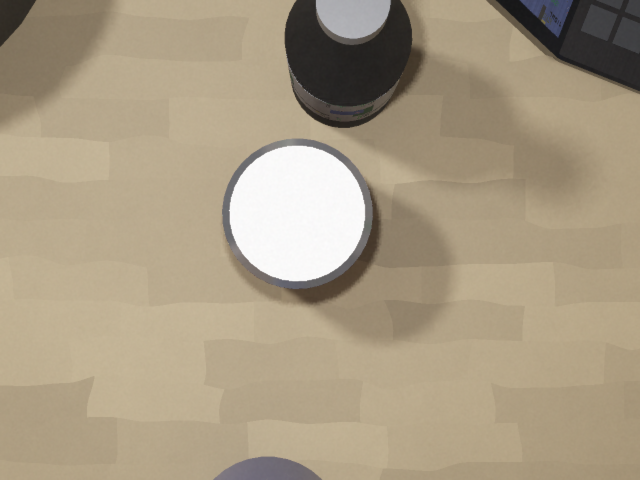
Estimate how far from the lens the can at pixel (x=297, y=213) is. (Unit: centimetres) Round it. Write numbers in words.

Sixty-seven centimetres

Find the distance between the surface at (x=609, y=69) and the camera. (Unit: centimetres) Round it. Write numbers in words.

Seventy-seven centimetres

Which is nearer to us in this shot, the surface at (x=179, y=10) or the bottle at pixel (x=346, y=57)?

The bottle at pixel (x=346, y=57)

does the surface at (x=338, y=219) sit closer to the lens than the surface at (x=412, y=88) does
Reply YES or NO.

YES

